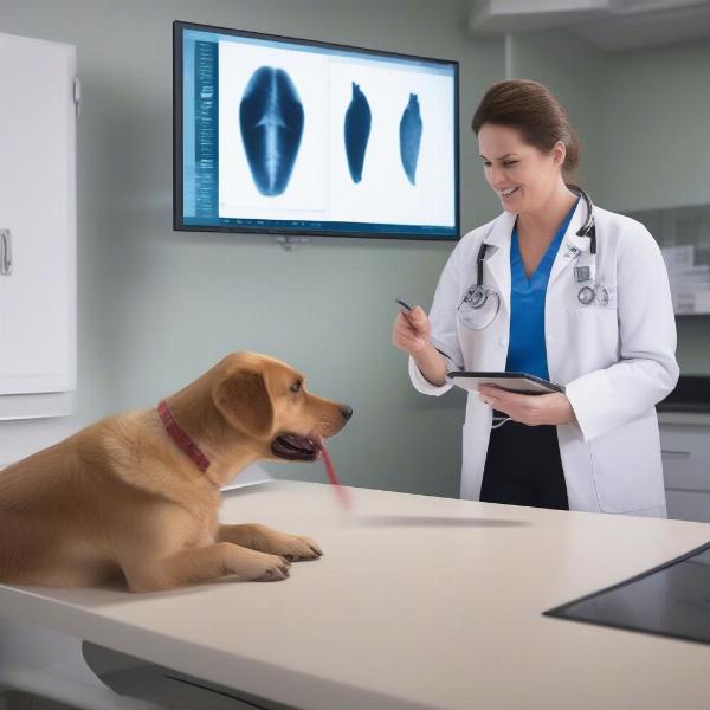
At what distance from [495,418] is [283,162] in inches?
46.9

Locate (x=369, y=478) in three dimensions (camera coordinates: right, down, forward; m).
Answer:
(0.05, 0.44, 3.54)

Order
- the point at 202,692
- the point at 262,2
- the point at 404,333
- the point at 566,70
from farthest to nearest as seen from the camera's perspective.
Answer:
1. the point at 566,70
2. the point at 262,2
3. the point at 404,333
4. the point at 202,692

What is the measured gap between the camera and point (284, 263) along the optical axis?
3.26m

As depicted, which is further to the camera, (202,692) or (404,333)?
(404,333)

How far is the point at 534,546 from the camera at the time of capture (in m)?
1.48

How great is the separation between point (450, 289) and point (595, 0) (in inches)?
66.0

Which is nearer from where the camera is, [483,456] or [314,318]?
[483,456]

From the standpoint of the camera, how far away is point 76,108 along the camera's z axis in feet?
8.82

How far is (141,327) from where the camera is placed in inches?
115

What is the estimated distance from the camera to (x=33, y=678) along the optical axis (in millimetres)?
1175

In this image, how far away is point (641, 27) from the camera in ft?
12.8

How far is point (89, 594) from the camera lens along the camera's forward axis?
1267 mm

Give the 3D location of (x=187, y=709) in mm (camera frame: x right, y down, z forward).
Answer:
(-221, 467, 1297)

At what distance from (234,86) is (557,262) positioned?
3.92ft

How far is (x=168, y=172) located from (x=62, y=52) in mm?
499

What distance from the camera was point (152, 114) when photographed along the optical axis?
9.62 feet

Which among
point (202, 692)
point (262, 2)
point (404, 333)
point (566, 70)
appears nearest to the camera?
point (202, 692)

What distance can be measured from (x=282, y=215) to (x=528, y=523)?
5.36 ft

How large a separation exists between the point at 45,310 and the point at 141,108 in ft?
2.34

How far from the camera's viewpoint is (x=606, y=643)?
1.02 meters

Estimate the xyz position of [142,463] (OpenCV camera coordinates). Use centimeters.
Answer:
(-29, 15, 133)

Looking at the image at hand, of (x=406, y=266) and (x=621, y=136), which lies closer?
(x=406, y=266)
